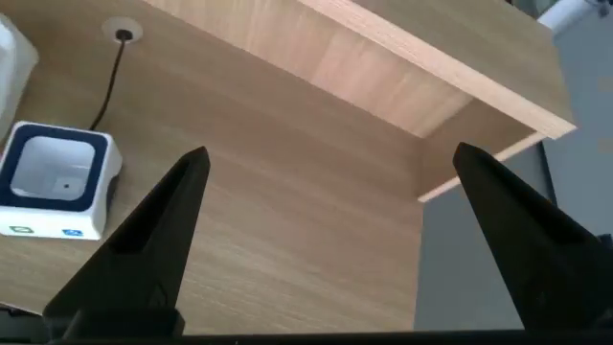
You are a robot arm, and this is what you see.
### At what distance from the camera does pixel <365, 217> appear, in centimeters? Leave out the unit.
53.1

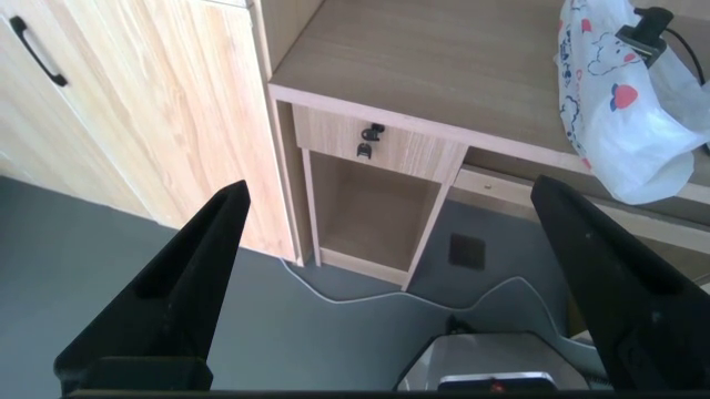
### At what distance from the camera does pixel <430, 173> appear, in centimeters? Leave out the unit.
60.3

